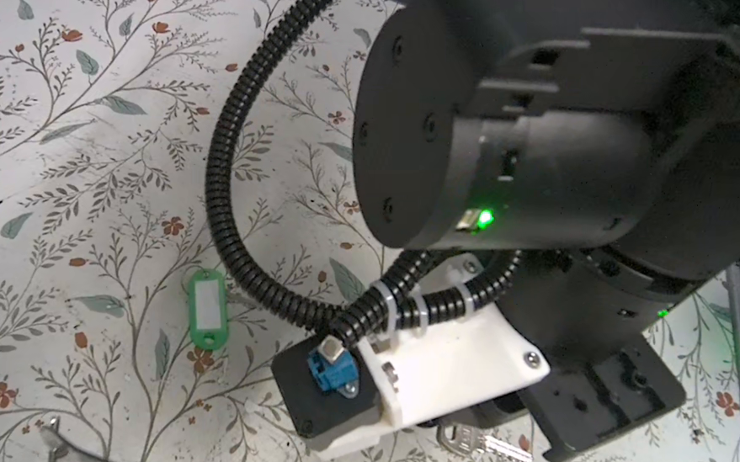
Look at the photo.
(1) In terms of depth, which comes first from the camera: the spot at pixel column 624, row 141 or the spot at pixel column 661, row 390?
Solution: The spot at pixel column 624, row 141
(2) Work out how far the green key tag at column 208, row 308 is from the camera's viewpoint. Round it.
Solution: Approx. 32 centimeters
(3) Tell me the distance from the camera to the spot at pixel column 497, row 18. Round it.
Solution: Approx. 12 centimeters
(4) The green key tag at column 208, row 308 to the spot at pixel column 497, row 18, how far? Round it.
Solution: Approx. 25 centimeters
(5) Please tell me the depth of the spot at pixel column 284, row 101 as seen from the camera. Round it.
Solution: Approx. 46 centimeters
(6) Could you estimate how far the spot at pixel column 477, row 92 is from the camera? Round it.
Solution: Approx. 12 centimeters
